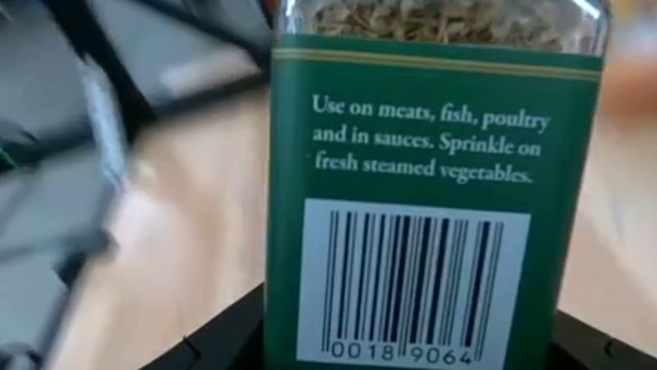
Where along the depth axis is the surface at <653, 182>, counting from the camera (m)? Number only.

0.340

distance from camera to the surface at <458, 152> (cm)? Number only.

6.2

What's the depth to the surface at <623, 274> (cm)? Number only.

28.9

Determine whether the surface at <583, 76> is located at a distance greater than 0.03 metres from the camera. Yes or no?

yes

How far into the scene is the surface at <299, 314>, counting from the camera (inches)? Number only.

2.6

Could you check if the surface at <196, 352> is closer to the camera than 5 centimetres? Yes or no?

no

